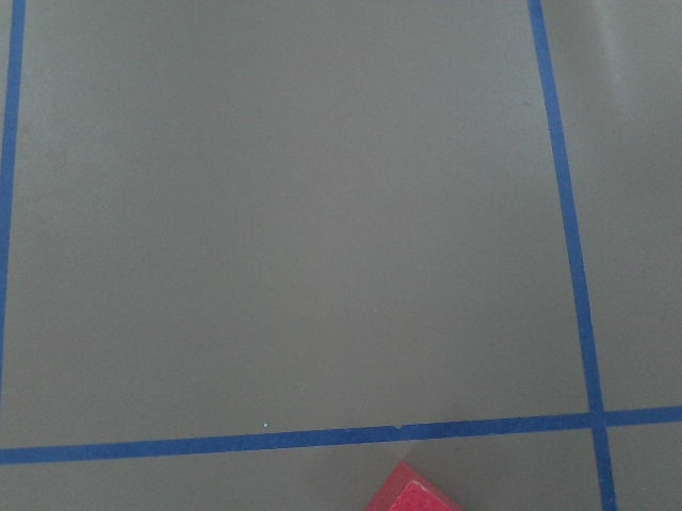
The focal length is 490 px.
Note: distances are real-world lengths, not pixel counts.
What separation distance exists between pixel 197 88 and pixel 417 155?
0.553 feet

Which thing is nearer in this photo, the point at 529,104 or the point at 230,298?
the point at 230,298

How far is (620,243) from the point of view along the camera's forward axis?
350 mm

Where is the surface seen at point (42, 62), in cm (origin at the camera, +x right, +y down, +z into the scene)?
(-22.2, -14.5, 36.5)

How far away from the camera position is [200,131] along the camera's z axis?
1.178 ft

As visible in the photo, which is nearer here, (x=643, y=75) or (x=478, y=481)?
(x=478, y=481)

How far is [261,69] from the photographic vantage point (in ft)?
1.205

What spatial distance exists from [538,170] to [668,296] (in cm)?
12.5

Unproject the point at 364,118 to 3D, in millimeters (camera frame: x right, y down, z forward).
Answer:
(18, -102, 362)

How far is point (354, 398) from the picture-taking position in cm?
33.1

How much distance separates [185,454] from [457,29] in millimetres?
361

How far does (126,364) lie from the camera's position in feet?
1.092

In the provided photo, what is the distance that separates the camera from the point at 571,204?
1.161 feet

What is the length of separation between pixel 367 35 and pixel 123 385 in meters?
0.306

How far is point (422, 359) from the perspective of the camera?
336 mm

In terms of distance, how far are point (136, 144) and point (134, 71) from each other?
57 mm

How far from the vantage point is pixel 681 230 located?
35.2cm

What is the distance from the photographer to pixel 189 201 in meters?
0.351

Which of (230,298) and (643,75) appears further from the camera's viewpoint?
(643,75)

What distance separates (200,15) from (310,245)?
196mm

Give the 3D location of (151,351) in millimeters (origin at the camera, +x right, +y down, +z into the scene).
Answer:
(-128, 64, 334)
